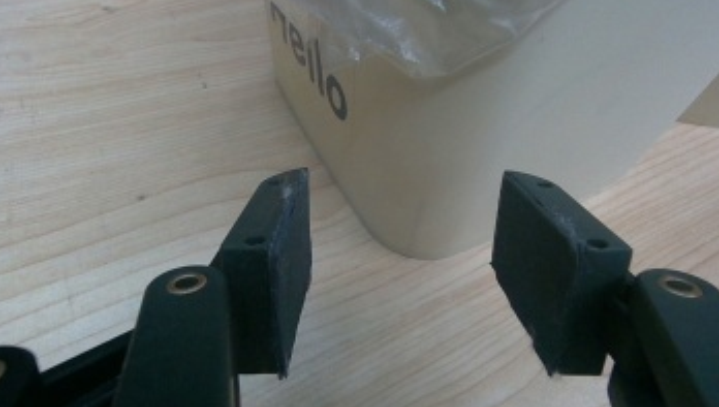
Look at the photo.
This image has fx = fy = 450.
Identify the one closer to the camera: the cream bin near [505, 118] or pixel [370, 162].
cream bin near [505, 118]

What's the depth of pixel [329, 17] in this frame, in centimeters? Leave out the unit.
9.5

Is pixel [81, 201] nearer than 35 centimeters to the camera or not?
yes

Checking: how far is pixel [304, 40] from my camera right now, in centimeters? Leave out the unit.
15.4

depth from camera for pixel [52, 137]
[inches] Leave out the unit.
7.6

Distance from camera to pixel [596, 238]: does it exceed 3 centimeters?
yes

